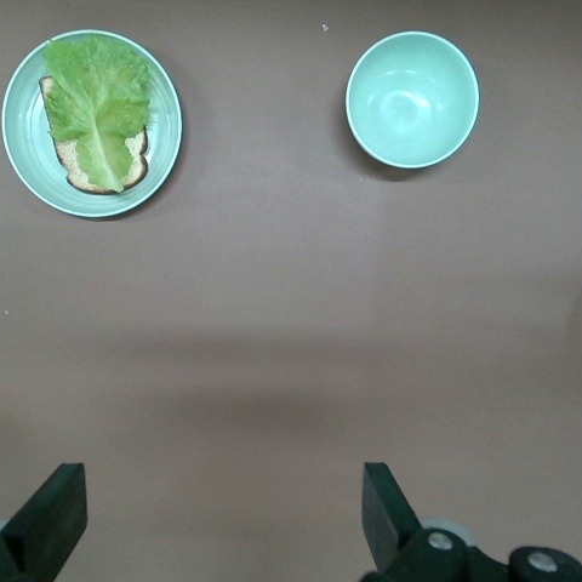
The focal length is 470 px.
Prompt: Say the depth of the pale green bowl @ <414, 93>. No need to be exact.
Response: 51 cm

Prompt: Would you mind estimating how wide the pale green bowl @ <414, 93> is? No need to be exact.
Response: 13 cm

